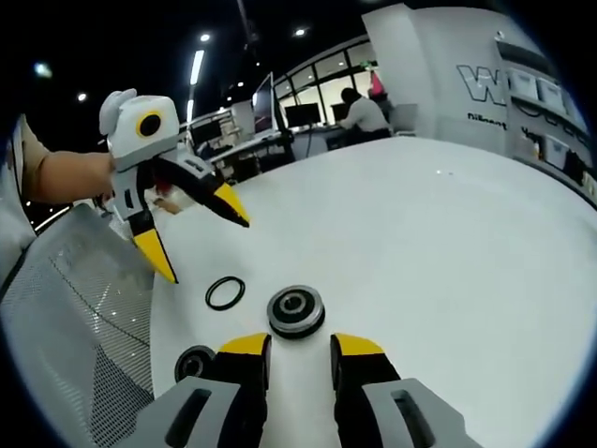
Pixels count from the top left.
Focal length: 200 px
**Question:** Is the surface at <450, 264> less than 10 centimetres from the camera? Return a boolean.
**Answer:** False

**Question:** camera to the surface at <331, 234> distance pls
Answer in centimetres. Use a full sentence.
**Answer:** The surface at <331, 234> appears at a camera distance of 24 centimetres.

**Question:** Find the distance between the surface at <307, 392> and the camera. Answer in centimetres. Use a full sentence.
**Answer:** The estimated depth of the surface at <307, 392> from the camera is 9 centimetres.

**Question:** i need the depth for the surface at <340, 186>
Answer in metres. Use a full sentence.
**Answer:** The surface at <340, 186> has a depth from the camera of 0.38 metres.

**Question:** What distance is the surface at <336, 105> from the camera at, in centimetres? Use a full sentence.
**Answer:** The z-distance from the camera to the surface at <336, 105> is 309 centimetres.

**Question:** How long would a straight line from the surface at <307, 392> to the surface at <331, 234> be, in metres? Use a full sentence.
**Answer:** Between the surface at <307, 392> and the surface at <331, 234>, the distance is 0.18 metres.

